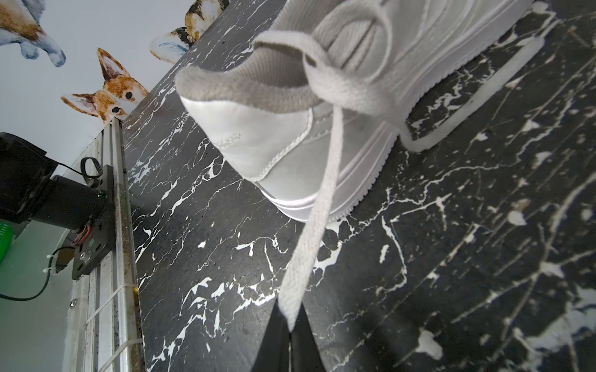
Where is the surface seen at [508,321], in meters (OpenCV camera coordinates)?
(0.098, 0.055, 0.093)

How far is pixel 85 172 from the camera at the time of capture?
38.6 cm

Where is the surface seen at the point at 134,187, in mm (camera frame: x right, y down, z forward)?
(-239, -1, 321)

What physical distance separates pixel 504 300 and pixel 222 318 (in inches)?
6.69

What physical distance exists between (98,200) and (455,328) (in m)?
0.433

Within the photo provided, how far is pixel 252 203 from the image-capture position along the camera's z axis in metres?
0.194

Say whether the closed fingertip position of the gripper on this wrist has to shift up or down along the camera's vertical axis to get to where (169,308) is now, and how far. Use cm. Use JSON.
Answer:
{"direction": "down", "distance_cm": 5.1}

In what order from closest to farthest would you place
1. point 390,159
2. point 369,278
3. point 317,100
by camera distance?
1. point 317,100
2. point 369,278
3. point 390,159

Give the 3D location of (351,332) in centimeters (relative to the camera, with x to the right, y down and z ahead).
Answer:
(3.5, 7.6, 11.8)

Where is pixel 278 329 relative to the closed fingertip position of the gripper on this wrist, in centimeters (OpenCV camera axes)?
(-0.4, -0.5, -2.3)

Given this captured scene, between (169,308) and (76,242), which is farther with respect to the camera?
(76,242)

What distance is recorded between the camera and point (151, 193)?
0.949 ft

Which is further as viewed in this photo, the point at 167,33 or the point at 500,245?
the point at 167,33

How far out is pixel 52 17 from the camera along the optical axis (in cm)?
40.4

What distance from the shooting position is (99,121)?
1.724ft

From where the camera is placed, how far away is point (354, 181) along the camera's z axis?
12.6 centimetres

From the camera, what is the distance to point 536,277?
0.309ft

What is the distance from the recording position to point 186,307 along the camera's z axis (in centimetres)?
18.0

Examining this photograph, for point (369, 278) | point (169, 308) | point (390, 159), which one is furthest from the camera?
point (169, 308)

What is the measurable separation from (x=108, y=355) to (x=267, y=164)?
0.252 m

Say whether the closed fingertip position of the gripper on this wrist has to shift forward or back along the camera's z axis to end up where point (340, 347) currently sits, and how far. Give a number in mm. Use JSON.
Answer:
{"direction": "forward", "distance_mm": 22}

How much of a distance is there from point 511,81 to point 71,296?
0.483m

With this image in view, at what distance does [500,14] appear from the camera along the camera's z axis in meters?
0.131

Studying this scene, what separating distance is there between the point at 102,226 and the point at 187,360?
0.795 ft

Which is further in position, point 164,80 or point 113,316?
point 164,80

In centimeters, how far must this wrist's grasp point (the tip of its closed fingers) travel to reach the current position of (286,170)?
5.9

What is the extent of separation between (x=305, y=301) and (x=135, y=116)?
1.723 ft
